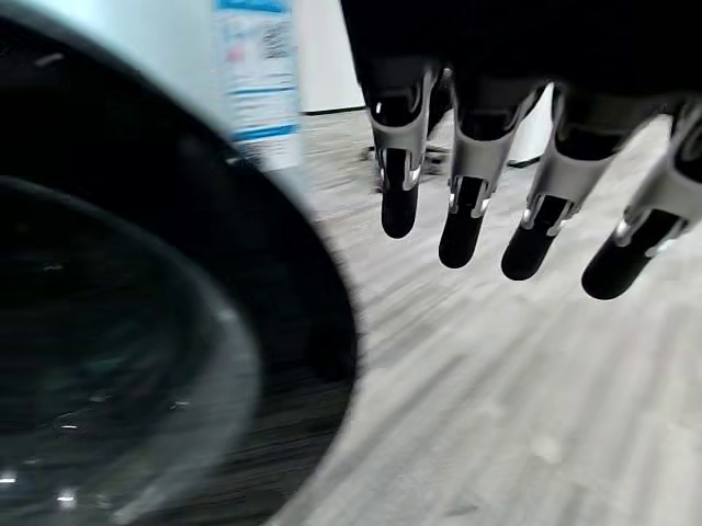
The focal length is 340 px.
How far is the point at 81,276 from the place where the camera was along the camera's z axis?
0.166m

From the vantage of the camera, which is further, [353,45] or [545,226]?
[545,226]

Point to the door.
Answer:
(132, 362)

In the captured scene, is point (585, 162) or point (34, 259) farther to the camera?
point (34, 259)

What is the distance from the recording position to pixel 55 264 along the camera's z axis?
0.159 m

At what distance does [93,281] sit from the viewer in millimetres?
169

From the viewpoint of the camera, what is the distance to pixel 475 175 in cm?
13.1

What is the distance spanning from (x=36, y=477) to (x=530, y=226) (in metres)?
0.307

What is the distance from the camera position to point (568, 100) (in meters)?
0.074

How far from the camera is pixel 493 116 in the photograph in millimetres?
103

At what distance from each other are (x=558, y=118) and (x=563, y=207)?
3.8cm

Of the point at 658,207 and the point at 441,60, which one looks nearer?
the point at 441,60

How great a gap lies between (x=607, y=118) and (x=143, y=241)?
0.163 m

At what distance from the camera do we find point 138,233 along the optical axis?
0.139 m

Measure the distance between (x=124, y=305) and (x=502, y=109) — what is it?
19.4 centimetres

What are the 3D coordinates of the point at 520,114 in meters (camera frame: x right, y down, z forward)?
(0.047, -0.049, 0.100)

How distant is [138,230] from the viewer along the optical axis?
133 millimetres

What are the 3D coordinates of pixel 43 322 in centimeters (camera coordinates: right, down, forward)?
(-16.0, 2.0, 17.3)
